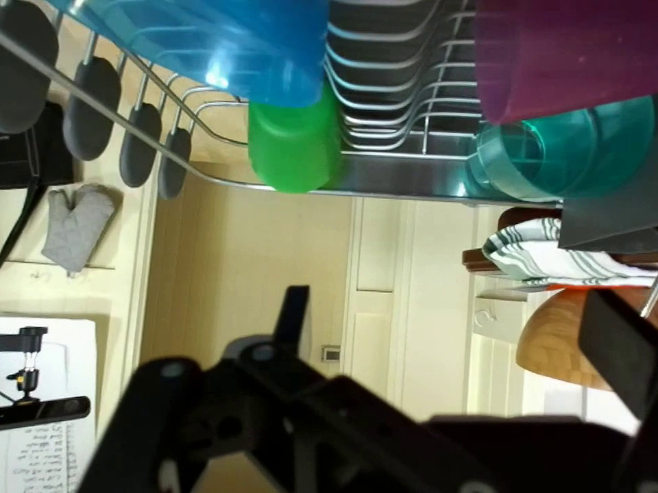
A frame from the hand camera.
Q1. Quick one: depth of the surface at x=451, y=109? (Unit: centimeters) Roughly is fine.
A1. 40 centimeters from the camera.

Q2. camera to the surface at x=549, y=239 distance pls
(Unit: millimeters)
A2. Approximately 586 millimeters.

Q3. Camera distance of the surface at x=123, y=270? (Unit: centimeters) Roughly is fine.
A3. Maybe 205 centimeters.

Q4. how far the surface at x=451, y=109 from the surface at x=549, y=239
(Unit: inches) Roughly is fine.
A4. 10 inches

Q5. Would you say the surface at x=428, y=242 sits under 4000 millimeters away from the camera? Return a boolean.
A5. True

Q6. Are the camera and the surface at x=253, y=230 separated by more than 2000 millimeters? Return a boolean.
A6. True

